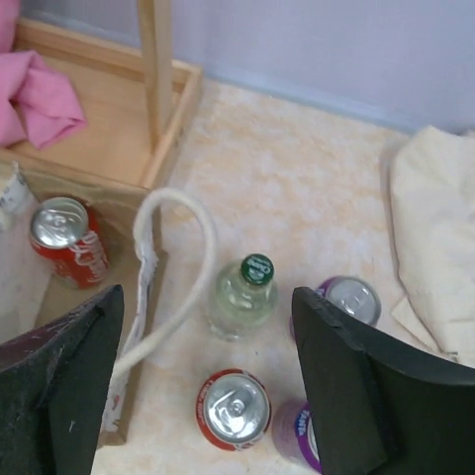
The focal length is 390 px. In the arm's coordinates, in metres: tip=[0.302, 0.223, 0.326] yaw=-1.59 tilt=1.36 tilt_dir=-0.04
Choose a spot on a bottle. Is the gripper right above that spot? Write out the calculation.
Bottle: at (243, 294)
Where the gripper would land: (184, 391)
Offset right in the image ≈ 0.045 m
Offset up in the image ≈ 0.062 m
Image right, in the arm's axes = (cos(yaw), sin(yaw)) = (cos(-1.59), sin(-1.59)) = (-0.019, -1.000)
Image up, in the arm's axes = (-sin(yaw), cos(yaw)) = (1.000, -0.019)
Move = offset right · image right + offset up · image up = 0.045 · (-0.019, -1.000) + 0.062 · (1.000, -0.019) = (0.061, -0.046) m
New position = tip + move = (0.302, 0.223) + (0.061, -0.046) = (0.363, 0.177) m
Distance to move = √(0.061² + (-0.046)²) = 0.076 m
Lined up (within 0.02 m)? 0.076 ≥ 0.02, so no
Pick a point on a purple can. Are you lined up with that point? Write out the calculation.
Purple can: at (292, 427)
Where the gripper would land: (184, 391)
Offset right in the image ≈ 0.100 m
Offset up in the image ≈ -0.039 m
Image right, in the arm's axes = (cos(yaw), sin(yaw)) = (cos(-1.59), sin(-1.59)) = (-0.019, -1.000)
Image up, in the arm's axes = (-sin(yaw), cos(yaw)) = (1.000, -0.019)
Move = offset right · image right + offset up · image up = 0.100 · (-0.019, -1.000) + (-0.039) · (1.000, -0.019) = (-0.041, -0.099) m
New position = tip + move = (0.302, 0.223) + (-0.041, -0.099) = (0.261, 0.124) m
Distance to move = √((-0.041)² + (-0.099)²) = 0.107 m
Lined up (within 0.02 m)? 0.107 ≥ 0.02, so no
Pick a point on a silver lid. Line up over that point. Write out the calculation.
Silver lid: at (61, 220)
Where the gripper would land: (184, 391)
Offset right in the image ≈ -0.124 m
Offset up in the image ≈ 0.137 m
Image right, in the arm's axes = (cos(yaw), sin(yaw)) = (cos(-1.59), sin(-1.59)) = (-0.019, -1.000)
Image up, in the arm's axes = (-sin(yaw), cos(yaw)) = (1.000, -0.019)
Move = offset right · image right + offset up · image up = -0.124 · (-0.019, -1.000) + 0.137 · (1.000, -0.019) = (0.139, 0.121) m
New position = tip + move = (0.302, 0.223) + (0.139, 0.121) = (0.441, 0.344) m
Distance to move = √(0.139² + 0.121²) = 0.184 m
Already lined up (within 0.02 m)? 0.184 ≥ 0.02, so no
